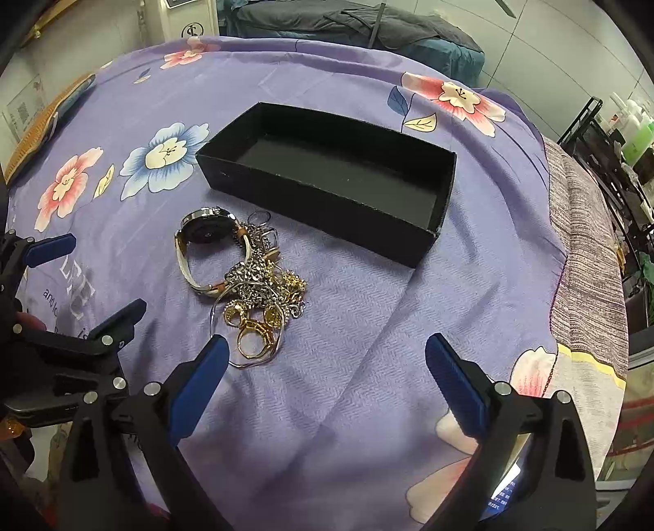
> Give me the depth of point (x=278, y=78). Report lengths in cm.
31.7 centimeters
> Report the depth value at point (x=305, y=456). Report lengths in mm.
111 millimeters
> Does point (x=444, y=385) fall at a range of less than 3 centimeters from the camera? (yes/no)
No
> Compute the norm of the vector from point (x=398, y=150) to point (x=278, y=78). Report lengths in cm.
27.3 centimeters
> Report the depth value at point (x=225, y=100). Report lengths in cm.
29.0 centimeters
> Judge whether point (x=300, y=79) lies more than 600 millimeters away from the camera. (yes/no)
No
